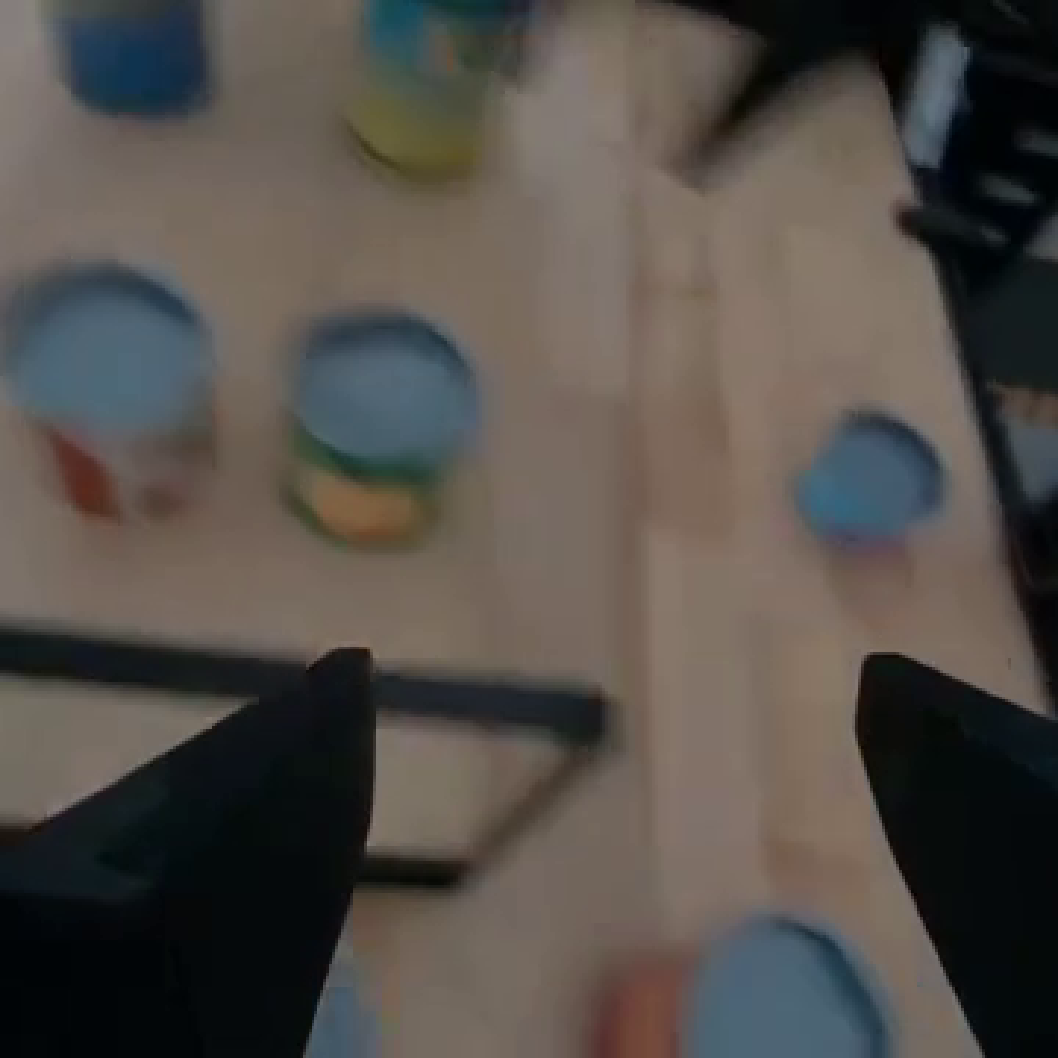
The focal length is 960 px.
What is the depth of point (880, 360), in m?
0.536
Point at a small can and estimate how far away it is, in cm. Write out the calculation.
Pixel: (439, 42)
Opposite edges: (362, 68), (491, 93)
Size in the image = sqrt((491 - 362)**2 + (93 - 68)**2) = 131 px
Real size ~ 5.7 cm
Distance = focal length * real size / size in the image = 960 * 5.7 / 131 = 41.8 cm
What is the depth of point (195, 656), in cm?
16.3
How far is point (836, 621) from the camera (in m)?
0.438
